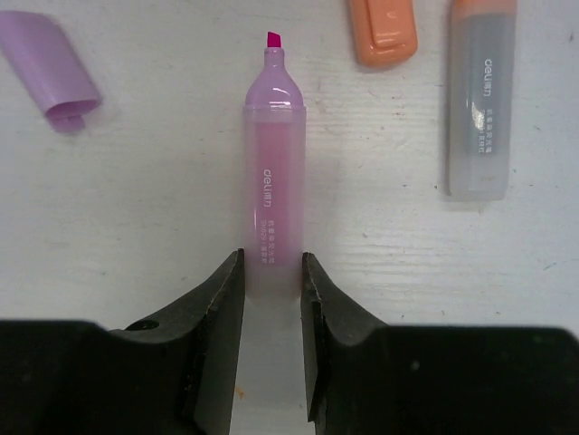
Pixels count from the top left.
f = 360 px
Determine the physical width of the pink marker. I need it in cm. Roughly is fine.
2cm.
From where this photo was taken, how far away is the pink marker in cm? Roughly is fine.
13cm.
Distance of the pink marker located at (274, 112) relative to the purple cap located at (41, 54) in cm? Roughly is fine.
9cm.
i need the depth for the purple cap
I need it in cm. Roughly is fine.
13cm.
